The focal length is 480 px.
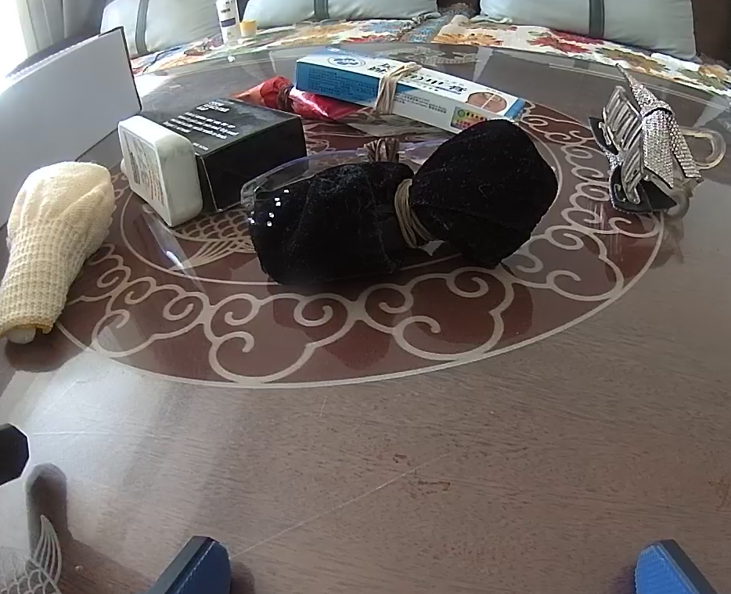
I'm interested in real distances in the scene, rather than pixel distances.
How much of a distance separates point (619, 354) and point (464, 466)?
0.070 metres

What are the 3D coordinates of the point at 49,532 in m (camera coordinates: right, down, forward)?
(-0.106, 0.067, 0.118)

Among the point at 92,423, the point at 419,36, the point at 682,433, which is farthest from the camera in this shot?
the point at 419,36

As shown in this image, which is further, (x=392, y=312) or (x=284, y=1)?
(x=284, y=1)

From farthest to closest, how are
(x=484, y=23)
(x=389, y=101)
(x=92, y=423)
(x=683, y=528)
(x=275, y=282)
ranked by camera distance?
1. (x=484, y=23)
2. (x=389, y=101)
3. (x=275, y=282)
4. (x=92, y=423)
5. (x=683, y=528)

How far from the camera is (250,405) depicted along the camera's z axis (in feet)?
0.480

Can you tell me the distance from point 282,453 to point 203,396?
0.125 ft

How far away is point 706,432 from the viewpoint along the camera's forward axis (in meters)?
0.120

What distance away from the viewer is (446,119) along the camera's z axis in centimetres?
27.3

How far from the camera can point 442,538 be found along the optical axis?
10.8cm

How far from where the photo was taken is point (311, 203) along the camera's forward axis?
0.164 meters

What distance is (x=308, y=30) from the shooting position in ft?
3.481

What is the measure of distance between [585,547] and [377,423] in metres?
0.068

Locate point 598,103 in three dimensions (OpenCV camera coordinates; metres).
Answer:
(0.185, -0.173, 0.351)

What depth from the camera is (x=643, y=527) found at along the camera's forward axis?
0.331ft

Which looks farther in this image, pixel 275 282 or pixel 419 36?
pixel 419 36

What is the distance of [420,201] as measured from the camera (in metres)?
0.165

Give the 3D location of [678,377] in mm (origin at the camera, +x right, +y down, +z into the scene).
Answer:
(105, 23, 137)

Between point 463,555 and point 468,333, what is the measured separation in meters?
0.077

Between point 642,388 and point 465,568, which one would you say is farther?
point 642,388

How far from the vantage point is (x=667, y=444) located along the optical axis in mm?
119

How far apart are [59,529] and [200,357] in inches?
3.09

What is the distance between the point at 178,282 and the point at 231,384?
0.070 metres
